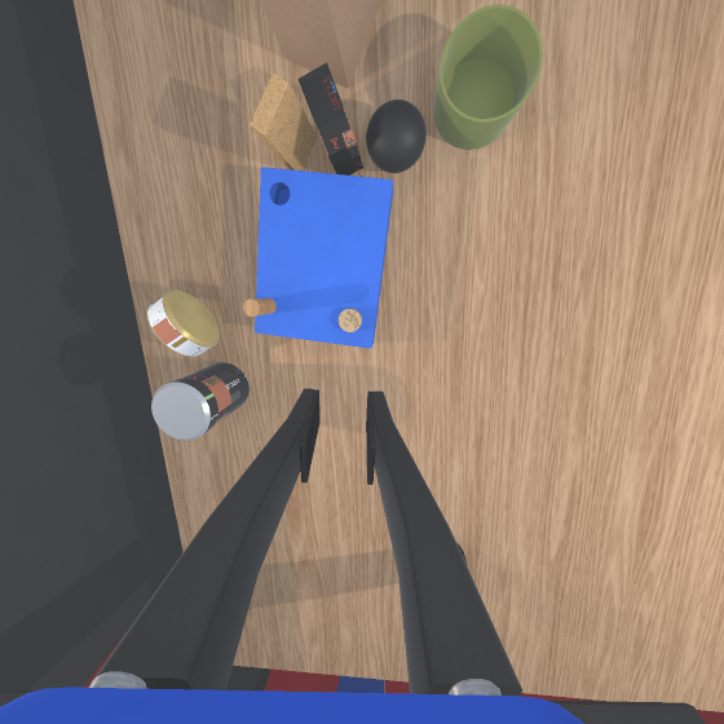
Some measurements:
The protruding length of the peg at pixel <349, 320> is 0.9 cm.
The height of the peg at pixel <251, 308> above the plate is 5.0 cm.
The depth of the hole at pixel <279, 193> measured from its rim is 2.6 cm.
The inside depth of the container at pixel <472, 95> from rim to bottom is 6.3 cm.
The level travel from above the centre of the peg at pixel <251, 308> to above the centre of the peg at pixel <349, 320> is 10.5 cm.
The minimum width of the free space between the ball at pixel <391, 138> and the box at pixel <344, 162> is 1.0 cm.
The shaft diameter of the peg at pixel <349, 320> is 2.8 cm.
